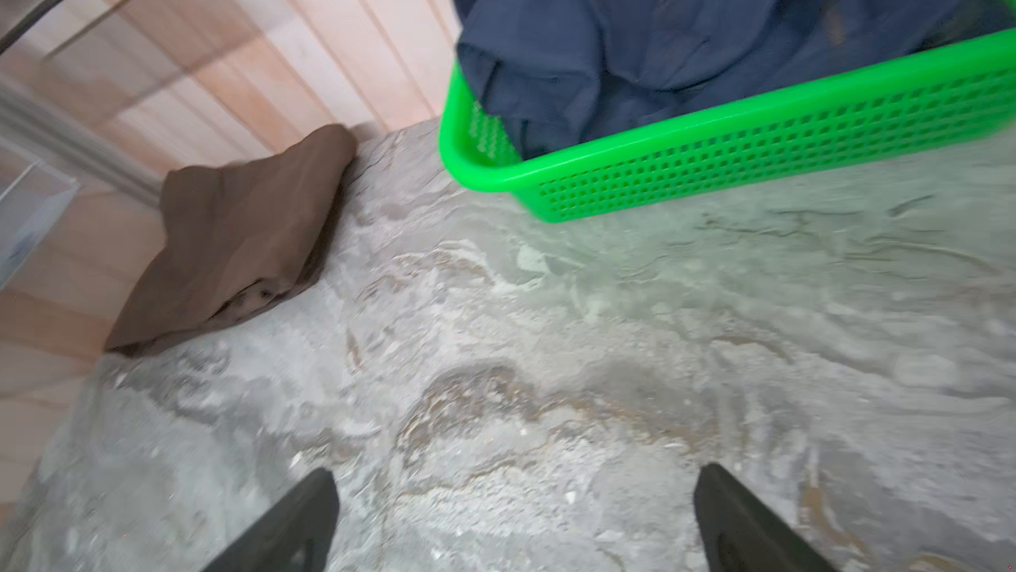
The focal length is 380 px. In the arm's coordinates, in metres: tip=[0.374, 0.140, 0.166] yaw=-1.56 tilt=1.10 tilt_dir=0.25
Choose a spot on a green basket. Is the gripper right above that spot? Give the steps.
Green basket: at (935, 98)
Spot straight below the gripper: (625, 511)
Offset right in the picture ≈ 0.186 m
Offset up in the picture ≈ 0.153 m
Picture right, in the arm's axes = (cos(yaw), sin(yaw)) = (cos(-1.56), sin(-1.56)) = (0.011, -1.000)
Picture up, in the arm's axes = (-sin(yaw), cos(yaw)) = (1.000, 0.011)
Move = offset right × picture right + offset up × picture up = 0.186 × (0.011, -1.000) + 0.153 × (1.000, 0.011) = (0.155, -0.184) m
Goal = tip + move = (0.374, 0.140) + (0.155, -0.184) = (0.529, -0.044) m
Distance to move = √(0.155² + (-0.184)²) = 0.241 m
Lined up (within 0.02 m)? 0.241 ≥ 0.02, so no
